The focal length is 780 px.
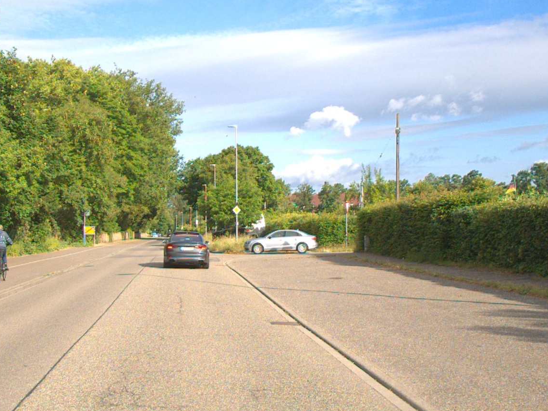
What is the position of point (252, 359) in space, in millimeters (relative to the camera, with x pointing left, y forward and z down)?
(271, 9647, 1840)

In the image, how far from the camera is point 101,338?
11.2 meters

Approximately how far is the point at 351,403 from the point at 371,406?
190 millimetres

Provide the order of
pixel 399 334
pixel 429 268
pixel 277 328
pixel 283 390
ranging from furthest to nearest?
pixel 429 268 > pixel 277 328 > pixel 399 334 > pixel 283 390

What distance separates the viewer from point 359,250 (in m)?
39.6

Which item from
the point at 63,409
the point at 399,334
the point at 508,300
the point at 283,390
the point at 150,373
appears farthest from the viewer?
the point at 508,300

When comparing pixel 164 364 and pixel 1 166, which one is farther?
pixel 1 166

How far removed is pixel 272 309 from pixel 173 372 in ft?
25.6

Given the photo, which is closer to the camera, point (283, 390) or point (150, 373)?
point (283, 390)

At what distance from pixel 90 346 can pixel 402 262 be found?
20531mm

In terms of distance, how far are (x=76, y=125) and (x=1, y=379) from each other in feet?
215

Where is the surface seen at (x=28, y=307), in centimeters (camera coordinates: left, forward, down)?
(550, 1693, 217)

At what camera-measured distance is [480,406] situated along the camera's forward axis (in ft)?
23.1

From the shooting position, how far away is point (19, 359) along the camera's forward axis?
31.2 ft

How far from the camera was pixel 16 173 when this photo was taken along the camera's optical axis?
131ft

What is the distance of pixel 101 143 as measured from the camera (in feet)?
230

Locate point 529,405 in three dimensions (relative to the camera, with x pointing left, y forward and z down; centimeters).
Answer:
(-227, 707, 170)

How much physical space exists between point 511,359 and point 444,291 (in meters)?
9.18

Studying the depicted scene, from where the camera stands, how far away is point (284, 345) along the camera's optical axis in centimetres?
1107

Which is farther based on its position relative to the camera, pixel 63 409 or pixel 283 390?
pixel 283 390

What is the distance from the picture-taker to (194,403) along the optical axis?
7.06m

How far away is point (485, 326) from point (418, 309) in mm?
2756

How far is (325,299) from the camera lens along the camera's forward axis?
58.2 feet
